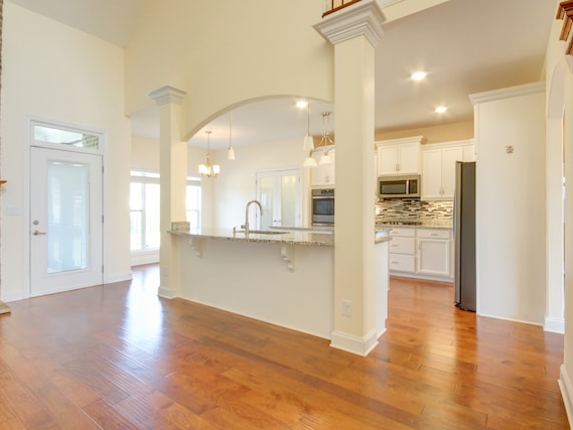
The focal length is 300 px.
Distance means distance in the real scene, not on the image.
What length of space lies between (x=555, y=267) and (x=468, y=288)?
889mm

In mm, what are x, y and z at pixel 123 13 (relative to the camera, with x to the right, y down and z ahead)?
(-2453, -3040, 4679)

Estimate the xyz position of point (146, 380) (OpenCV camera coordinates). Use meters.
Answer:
(-0.96, 1.14, 2.14)

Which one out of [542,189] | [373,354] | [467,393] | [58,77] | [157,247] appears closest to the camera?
[467,393]

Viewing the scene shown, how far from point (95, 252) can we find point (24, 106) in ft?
7.17

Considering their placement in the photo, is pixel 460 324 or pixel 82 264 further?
pixel 82 264

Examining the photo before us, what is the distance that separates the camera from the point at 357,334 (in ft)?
8.17

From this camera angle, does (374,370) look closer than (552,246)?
Yes

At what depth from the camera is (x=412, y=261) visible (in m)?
5.18

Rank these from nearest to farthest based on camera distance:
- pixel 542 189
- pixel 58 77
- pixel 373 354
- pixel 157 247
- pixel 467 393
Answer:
pixel 467 393
pixel 373 354
pixel 542 189
pixel 58 77
pixel 157 247

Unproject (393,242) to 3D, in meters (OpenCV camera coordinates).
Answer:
(1.93, 0.49, 5.41)

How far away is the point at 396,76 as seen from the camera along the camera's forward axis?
3.49 m

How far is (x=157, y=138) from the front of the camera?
7049mm

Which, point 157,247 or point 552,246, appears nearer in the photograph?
point 552,246

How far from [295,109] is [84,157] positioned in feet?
10.8

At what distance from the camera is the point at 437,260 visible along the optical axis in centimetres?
495

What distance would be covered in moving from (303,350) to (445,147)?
4444 mm

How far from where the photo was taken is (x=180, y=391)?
200 centimetres

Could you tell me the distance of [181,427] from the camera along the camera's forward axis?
167cm

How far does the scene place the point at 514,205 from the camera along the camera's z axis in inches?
123

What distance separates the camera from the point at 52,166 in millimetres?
4432

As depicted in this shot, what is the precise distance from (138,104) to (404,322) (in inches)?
192

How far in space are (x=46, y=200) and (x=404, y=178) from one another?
569cm
